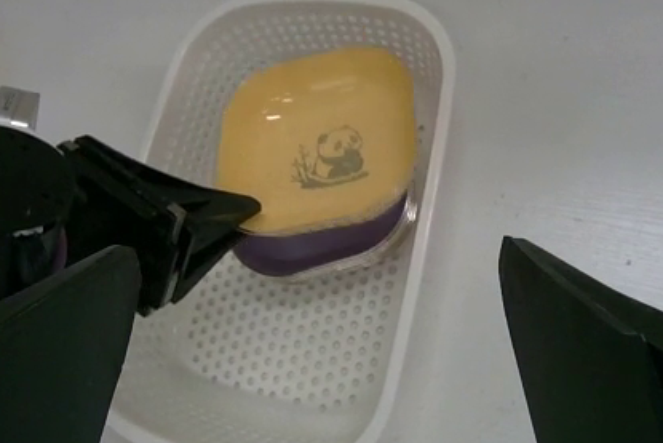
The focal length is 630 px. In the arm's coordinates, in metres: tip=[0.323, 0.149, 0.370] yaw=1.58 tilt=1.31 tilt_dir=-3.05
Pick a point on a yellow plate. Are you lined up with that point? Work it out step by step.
Yellow plate: pixel (317, 138)
Where the gripper would land if it went straight down: (482, 387)
Error right in the image: about -0.092 m
Error up in the image: about 0.169 m
Image right, in the arm's axes = (cos(yaw), sin(yaw)) = (cos(1.58), sin(1.58)) = (-0.009, 1.000)
Image up, in the arm's axes = (-sin(yaw), cos(yaw)) = (-1.000, -0.009)
Move = error right * image right + error up * image up = -0.092 * (-0.009, 1.000) + 0.169 * (-1.000, -0.009) = (-0.168, -0.094) m
Goal = tip + move = (0.323, 0.149) + (-0.168, -0.094) = (0.155, 0.055) m
Length of the move = sqrt((-0.168)^2 + (-0.094)^2) = 0.193 m
Lined up (within 0.02 m)? 0.193 >= 0.02, so no
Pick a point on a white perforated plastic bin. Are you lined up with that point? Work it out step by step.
White perforated plastic bin: pixel (261, 381)
Where the gripper would land if it went straight down: (482, 387)
Error right in the image: about -0.170 m
Error up in the image: about 0.011 m
Image right, in the arm's axes = (cos(yaw), sin(yaw)) = (cos(1.58), sin(1.58)) = (-0.009, 1.000)
Image up, in the arm's axes = (-sin(yaw), cos(yaw)) = (-1.000, -0.009)
Move = error right * image right + error up * image up = -0.170 * (-0.009, 1.000) + 0.011 * (-1.000, -0.009) = (-0.009, -0.170) m
Goal = tip + move = (0.323, 0.149) + (-0.009, -0.170) = (0.314, -0.021) m
Length of the move = sqrt((-0.009)^2 + (-0.170)^2) = 0.170 m
Lined up (within 0.02 m)? 0.170 >= 0.02, so no
